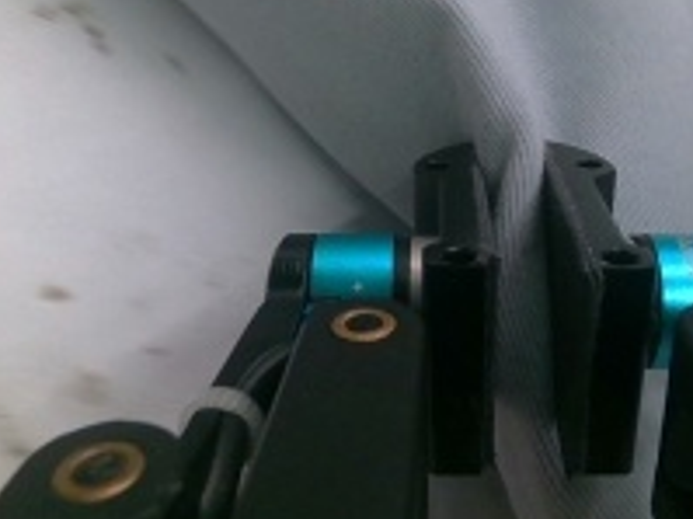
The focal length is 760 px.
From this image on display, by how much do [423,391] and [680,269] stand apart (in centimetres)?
3.4

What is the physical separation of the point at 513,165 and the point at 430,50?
19 millimetres

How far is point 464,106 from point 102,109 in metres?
0.06

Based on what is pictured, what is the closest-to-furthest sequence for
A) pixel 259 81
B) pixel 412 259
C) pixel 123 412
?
pixel 412 259 → pixel 123 412 → pixel 259 81

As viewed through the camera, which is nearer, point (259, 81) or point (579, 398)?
point (579, 398)

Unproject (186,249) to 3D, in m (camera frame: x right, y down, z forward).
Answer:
(-0.024, -0.002, 0.121)

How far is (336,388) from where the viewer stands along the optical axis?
6.5 centimetres

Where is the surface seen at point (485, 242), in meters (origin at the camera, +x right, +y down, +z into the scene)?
(0.015, -0.002, 0.079)

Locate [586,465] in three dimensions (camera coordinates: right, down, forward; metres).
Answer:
(0.027, 0.023, 0.084)

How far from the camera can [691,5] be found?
160 millimetres

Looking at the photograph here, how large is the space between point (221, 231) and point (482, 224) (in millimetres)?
53

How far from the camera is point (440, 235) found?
0.268 feet

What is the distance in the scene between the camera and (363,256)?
0.273 feet

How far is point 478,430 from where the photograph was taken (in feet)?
0.27

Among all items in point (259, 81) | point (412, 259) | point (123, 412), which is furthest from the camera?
point (259, 81)

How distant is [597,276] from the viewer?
75 millimetres

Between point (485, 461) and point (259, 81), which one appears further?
point (259, 81)

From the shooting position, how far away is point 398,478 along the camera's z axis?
5.6cm

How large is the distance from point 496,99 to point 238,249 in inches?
1.87

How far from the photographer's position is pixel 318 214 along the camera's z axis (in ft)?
0.40

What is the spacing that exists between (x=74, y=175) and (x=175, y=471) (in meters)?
0.07

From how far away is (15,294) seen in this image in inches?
4.50

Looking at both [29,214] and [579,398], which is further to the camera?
[29,214]
